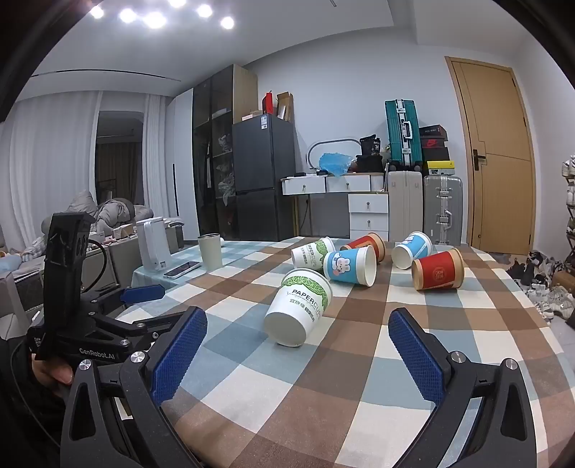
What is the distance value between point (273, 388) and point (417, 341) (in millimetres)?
159

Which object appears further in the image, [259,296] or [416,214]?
[416,214]

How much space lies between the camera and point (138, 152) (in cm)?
343.8

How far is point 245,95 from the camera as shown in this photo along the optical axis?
88.88 inches

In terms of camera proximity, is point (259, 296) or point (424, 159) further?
point (424, 159)

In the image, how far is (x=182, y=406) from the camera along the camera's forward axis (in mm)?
147

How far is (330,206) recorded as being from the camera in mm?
2385

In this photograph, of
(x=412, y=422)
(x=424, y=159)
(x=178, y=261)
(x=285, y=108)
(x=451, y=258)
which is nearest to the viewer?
(x=412, y=422)

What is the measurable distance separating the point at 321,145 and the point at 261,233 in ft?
3.817

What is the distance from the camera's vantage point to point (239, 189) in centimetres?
229.6

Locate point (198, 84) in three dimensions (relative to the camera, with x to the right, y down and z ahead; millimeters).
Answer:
(-1509, -2510, 2412)

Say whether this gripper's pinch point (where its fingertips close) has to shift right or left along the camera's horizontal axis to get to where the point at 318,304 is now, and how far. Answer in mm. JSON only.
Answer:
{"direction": "right", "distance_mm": 25}

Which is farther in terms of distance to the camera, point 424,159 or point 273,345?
point 424,159

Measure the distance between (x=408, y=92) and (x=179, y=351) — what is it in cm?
267.5

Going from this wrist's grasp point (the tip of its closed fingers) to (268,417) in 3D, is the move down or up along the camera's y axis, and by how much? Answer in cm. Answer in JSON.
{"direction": "down", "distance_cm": 10.6}

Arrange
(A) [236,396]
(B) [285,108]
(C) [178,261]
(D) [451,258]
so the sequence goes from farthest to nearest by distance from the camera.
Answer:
1. (B) [285,108]
2. (C) [178,261]
3. (D) [451,258]
4. (A) [236,396]

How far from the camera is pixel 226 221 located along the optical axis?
8.703ft

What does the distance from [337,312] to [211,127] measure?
283.0cm

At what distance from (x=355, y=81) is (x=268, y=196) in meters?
1.678

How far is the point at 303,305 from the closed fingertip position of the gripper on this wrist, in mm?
114

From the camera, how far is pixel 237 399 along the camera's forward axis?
165 millimetres

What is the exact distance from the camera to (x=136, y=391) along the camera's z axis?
4.5 cm

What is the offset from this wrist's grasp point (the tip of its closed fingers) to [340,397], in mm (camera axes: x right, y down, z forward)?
(38, 97, 34)

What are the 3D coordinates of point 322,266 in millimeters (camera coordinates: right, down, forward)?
(52, 36, 458)

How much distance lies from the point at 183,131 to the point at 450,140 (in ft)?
10.993

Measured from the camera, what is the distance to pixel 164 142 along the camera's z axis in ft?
8.858

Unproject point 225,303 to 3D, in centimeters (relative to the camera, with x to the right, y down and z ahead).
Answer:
(-12.3, 9.4, 35.7)
